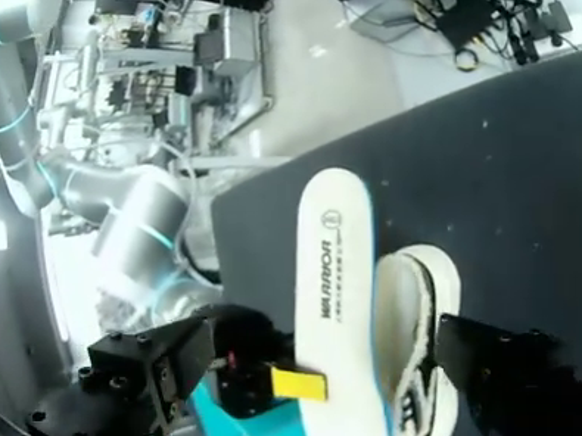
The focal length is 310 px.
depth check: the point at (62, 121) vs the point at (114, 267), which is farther the point at (62, 121)
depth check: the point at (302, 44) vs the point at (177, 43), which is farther the point at (177, 43)
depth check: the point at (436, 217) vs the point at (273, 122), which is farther the point at (273, 122)
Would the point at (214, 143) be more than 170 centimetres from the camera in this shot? yes
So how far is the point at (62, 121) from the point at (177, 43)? ~116 centimetres
